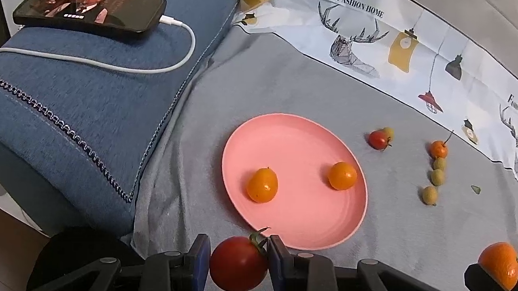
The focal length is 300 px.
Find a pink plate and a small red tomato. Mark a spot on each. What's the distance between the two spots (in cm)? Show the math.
Pink plate: pixel (310, 215), depth ≈ 35.4 cm
Small red tomato: pixel (378, 140), depth ≈ 45.0 cm
Difference in the image plane ≈ 17.8 cm
Depth difference = 45.0 - 35.4 = 9.6 cm
Distance = √(difference in the image plane² + depth difference²) = √(17.8² + 9.6²) = 20.2 cm
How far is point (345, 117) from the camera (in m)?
0.481
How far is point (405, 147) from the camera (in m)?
0.477
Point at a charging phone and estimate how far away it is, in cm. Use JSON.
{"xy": [99, 10], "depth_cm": 23.3}
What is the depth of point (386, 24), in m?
0.574
